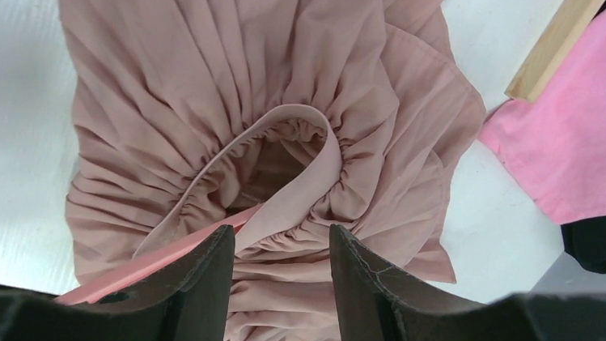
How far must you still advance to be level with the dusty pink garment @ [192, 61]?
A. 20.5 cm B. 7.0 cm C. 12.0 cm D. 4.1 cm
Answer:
C
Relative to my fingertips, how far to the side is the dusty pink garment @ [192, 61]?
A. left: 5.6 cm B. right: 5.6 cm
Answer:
A
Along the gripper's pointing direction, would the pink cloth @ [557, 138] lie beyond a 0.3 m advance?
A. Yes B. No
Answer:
B
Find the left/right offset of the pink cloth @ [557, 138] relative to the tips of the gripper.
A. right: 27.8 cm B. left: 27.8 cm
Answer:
A
